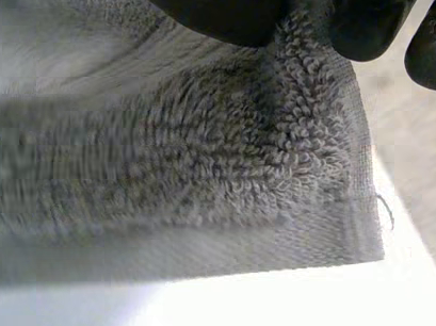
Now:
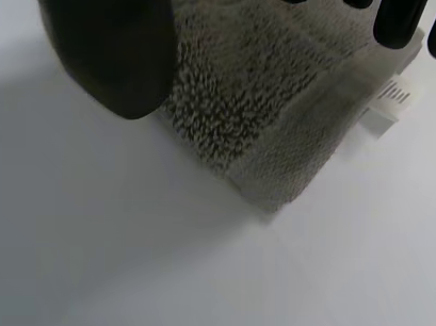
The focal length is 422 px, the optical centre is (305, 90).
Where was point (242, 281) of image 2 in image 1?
out of view
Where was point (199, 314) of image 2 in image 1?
out of view
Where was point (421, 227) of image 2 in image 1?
out of view
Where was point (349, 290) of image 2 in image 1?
out of view
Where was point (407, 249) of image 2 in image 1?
out of view
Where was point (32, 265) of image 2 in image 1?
out of view
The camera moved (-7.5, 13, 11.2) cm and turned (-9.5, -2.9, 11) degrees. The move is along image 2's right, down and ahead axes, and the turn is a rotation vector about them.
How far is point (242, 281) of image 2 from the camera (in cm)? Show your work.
In image 1: out of view, so can't triangulate
Depth ≈ 17.7 cm
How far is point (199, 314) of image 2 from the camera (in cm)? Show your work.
In image 1: out of view, so can't triangulate
Depth ≈ 15.8 cm
